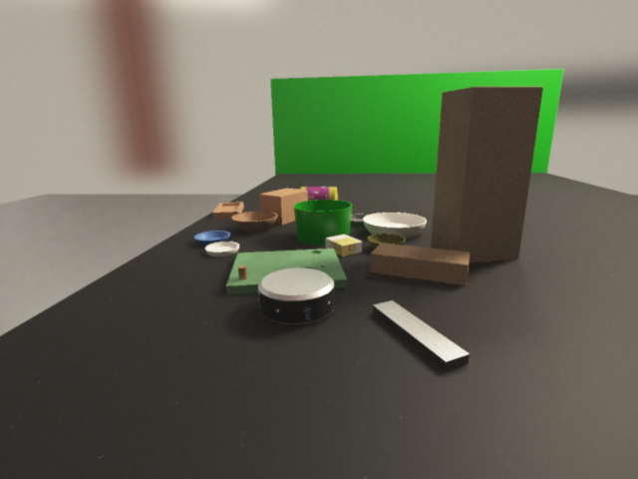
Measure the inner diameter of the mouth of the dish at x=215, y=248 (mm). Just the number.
51
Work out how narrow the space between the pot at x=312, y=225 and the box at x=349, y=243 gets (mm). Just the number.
10
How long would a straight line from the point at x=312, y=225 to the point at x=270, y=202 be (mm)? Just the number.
186
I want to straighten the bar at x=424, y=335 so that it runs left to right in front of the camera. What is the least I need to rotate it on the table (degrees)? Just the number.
66
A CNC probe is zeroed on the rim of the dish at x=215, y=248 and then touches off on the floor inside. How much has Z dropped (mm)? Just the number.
7
